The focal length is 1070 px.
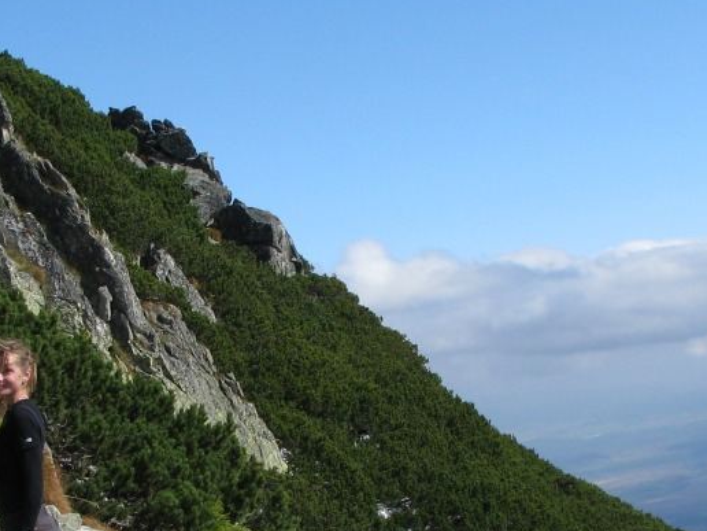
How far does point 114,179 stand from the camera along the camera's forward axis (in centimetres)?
3556

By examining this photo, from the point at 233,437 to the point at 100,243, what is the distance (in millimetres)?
10882

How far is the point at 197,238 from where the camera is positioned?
3829 centimetres

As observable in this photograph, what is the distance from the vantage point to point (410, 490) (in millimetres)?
27891

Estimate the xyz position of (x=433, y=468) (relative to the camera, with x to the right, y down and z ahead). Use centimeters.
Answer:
(222, 568, 2969)

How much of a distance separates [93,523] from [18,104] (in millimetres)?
25805

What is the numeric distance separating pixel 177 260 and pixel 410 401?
900 cm

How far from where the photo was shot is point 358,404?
1289 inches

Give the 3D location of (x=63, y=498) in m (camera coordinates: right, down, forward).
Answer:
(-3.70, 2.97, 13.21)

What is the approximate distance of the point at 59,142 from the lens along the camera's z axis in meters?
34.8

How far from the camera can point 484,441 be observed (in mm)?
36295

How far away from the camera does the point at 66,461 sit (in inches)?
568

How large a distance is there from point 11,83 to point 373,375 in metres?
18.5

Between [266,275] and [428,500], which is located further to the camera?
[266,275]

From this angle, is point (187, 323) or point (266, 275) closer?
point (187, 323)

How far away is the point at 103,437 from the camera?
1470 cm

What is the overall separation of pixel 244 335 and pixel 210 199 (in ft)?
42.9

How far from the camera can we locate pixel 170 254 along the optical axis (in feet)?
112

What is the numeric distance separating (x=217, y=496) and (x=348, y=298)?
29.6 m

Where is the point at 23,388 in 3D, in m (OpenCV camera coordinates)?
(-2.31, 0.86, 7.33)
